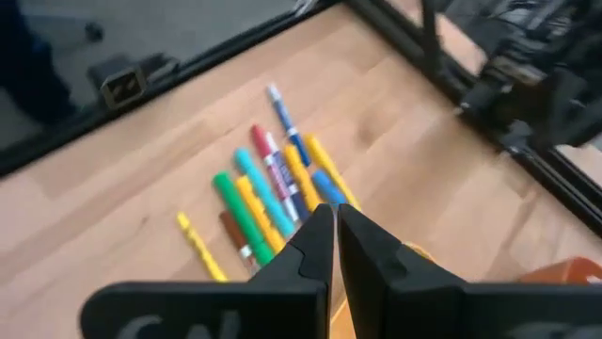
Scanning the photo from the right edge inward, does the yellow highlighter at (318, 154) show up later than the yellow marker at (189, 231)? -> no
If this photo were mirrored horizontally, would the yellow highlighter at (318, 154) appear to the right or left of the yellow marker at (189, 231)? -> left
Does a band rising from the image's bottom edge touch the yellow marker at (189, 231) before it touches the yellow highlighter at (318, 154)? -> yes
